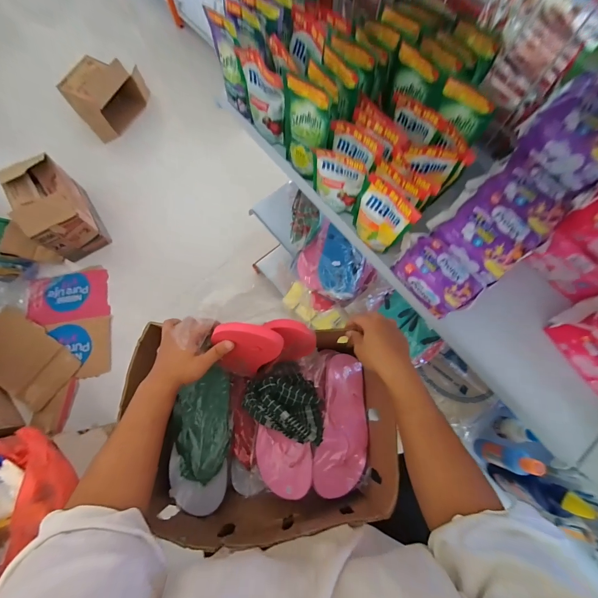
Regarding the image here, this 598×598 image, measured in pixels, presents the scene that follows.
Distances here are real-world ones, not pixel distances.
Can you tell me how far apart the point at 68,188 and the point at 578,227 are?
1723 millimetres

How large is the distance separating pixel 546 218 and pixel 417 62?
286 mm

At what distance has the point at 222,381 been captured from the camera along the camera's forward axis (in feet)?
1.91

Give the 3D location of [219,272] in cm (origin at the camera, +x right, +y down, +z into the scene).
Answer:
(-42.2, -13.7, 156.2)

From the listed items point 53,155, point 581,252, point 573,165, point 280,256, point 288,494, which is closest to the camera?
point 573,165

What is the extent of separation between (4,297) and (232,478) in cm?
145.7

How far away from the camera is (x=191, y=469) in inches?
19.94

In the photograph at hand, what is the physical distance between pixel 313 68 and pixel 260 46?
0.12m

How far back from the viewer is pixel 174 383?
15.97 inches

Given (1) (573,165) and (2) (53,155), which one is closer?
(1) (573,165)

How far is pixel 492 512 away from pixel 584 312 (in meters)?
0.32

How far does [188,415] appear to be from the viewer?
0.55 m

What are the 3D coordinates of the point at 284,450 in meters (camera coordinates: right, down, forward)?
(-0.023, 0.263, 0.498)

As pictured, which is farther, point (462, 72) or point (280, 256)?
point (280, 256)

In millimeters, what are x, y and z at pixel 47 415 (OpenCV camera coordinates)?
(-1053, 489, 1234)

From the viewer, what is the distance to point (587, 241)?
0.39 m

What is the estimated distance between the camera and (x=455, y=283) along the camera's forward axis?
0.39 m

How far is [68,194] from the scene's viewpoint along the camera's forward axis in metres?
1.25

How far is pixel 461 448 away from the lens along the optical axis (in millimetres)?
345

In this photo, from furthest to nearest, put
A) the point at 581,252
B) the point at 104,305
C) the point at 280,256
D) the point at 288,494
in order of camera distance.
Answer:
1. the point at 104,305
2. the point at 280,256
3. the point at 288,494
4. the point at 581,252

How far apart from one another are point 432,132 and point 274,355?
1.361 ft

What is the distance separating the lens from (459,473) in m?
0.33
